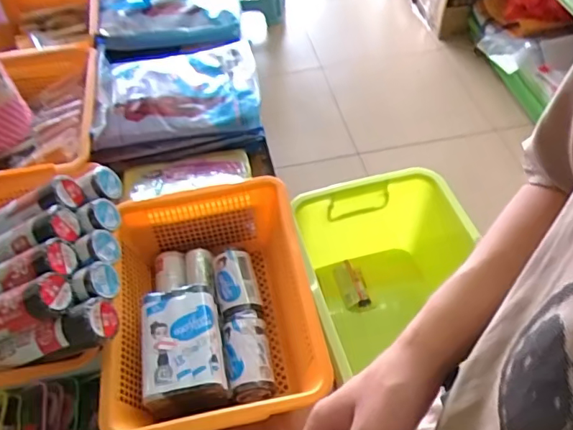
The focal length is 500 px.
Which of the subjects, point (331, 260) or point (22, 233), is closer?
point (22, 233)

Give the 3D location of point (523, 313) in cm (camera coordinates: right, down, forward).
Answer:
(14.7, 6.1, 30.7)

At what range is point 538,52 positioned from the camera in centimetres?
218.0

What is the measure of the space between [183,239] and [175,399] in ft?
0.96

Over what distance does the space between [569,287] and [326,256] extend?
1.05 m

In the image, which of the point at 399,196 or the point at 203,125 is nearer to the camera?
the point at 203,125

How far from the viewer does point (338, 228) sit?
4.063 ft

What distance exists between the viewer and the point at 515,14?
2180 millimetres

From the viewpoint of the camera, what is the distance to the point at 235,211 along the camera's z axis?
2.709 ft

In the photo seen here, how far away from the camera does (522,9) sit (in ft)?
7.21

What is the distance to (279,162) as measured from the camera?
6.617 ft

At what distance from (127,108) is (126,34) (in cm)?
33.1

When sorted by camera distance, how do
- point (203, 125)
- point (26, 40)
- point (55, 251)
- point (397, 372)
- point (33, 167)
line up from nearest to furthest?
point (397, 372) < point (55, 251) < point (33, 167) < point (203, 125) < point (26, 40)

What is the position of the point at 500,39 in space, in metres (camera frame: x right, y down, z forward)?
(0.977, -0.805, 2.270)

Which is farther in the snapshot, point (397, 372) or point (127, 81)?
point (127, 81)

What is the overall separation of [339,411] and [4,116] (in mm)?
563

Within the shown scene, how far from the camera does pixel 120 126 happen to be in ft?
3.03

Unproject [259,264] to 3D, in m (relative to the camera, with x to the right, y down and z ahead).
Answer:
(-0.046, 0.087, 0.862)

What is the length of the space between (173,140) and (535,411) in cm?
78.6

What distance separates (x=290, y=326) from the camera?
2.722 ft

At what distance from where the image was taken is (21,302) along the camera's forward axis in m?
0.60

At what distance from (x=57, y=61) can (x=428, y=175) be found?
86.1cm

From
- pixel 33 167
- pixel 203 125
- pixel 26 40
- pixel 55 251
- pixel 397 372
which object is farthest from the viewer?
pixel 26 40
